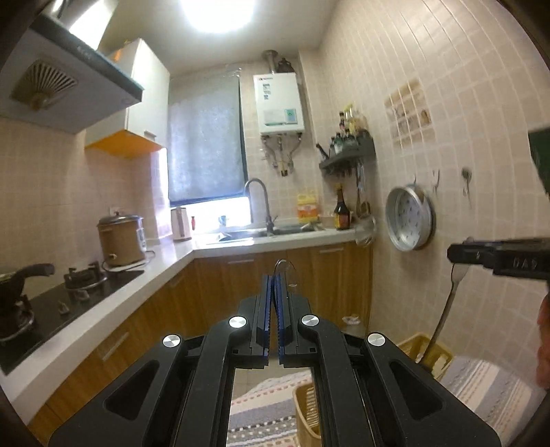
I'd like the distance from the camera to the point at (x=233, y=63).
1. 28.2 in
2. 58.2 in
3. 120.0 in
2. 58.2 in
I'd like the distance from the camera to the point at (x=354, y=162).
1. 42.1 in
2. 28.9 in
1. 42.1 in
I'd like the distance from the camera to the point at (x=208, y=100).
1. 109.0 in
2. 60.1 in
2. 60.1 in
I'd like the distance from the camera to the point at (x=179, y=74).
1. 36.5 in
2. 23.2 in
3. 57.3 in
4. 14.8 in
3. 57.3 in
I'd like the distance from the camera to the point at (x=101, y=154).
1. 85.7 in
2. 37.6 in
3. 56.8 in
2. 37.6 in
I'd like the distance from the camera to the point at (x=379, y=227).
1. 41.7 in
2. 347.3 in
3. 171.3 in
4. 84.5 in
1. 41.7 in
